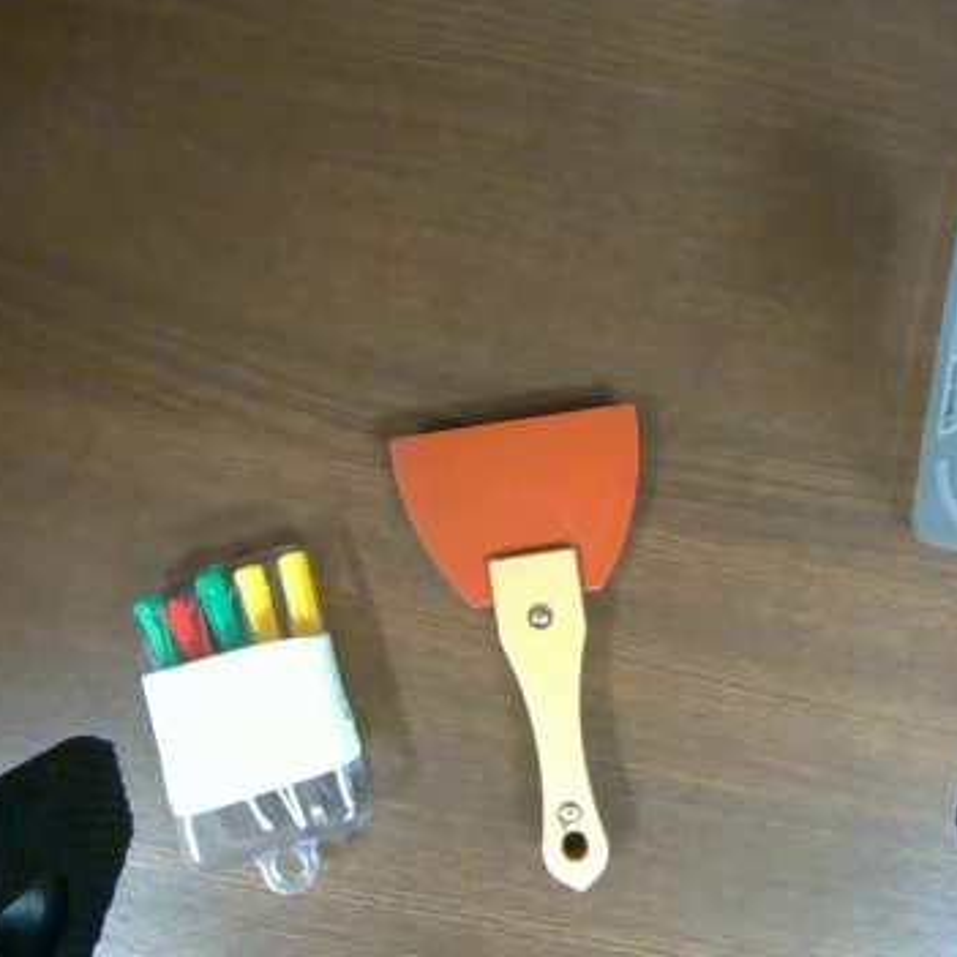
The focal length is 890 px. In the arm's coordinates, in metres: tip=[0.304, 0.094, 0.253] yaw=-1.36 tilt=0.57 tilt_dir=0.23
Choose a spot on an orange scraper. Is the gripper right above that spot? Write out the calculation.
Orange scraper: pixel (522, 489)
Going straight down, the gripper lands at: (554, 626)
Gap right in the picture: about -0.013 m
Gap up in the picture: about 0.053 m
Picture right, in the arm's axes = (cos(yaw), sin(yaw)) = (cos(-1.36), sin(-1.36)) = (0.209, -0.978)
Picture up, in the arm's axes = (-sin(yaw), cos(yaw)) = (0.978, 0.209)
Move = gap right * picture right + gap up * picture up = -0.013 * (0.209, -0.978) + 0.053 * (0.978, 0.209) = (0.049, 0.024) m
Target = tip + move = (0.304, 0.094) + (0.049, 0.024) = (0.353, 0.118) m
Distance to move = sqrt(0.049^2 + 0.024^2) = 0.055 m
Lined up (within 0.02 m)? 0.055 >= 0.02, so no
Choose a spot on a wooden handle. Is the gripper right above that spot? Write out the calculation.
Wooden handle: pixel (538, 598)
Going straight down, the gripper lands at: (554, 626)
Gap right in the picture: about -0.006 m
Gap up in the picture: about 0.010 m
Picture right, in the arm's axes = (cos(yaw), sin(yaw)) = (cos(-1.36), sin(-1.36)) = (0.209, -0.978)
Picture up, in the arm's axes = (-sin(yaw), cos(yaw)) = (0.978, 0.209)
Move = gap right * picture right + gap up * picture up = -0.006 * (0.209, -0.978) + 0.010 * (0.978, 0.209) = (0.009, 0.008) m
Target = tip + move = (0.304, 0.094) + (0.009, 0.008) = (0.313, 0.102) m
Distance to move = sqrt(0.009^2 + 0.008^2) = 0.012 m
Lined up (within 0.02 m)? 0.012 < 0.02, so yes
